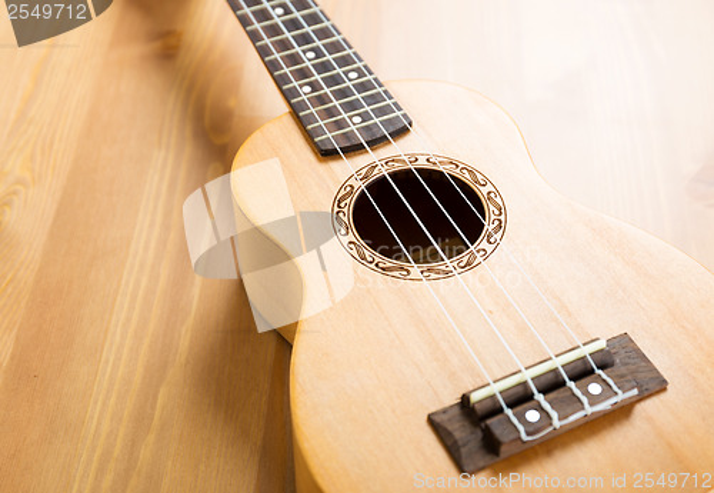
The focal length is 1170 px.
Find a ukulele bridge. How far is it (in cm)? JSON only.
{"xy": [551, 403], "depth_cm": 41.0}
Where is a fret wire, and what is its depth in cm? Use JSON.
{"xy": [361, 125], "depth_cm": 49.7}
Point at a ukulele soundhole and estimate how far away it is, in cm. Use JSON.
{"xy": [436, 209], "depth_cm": 50.4}
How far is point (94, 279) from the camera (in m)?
0.538
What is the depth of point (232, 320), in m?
0.524
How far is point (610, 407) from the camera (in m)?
0.409
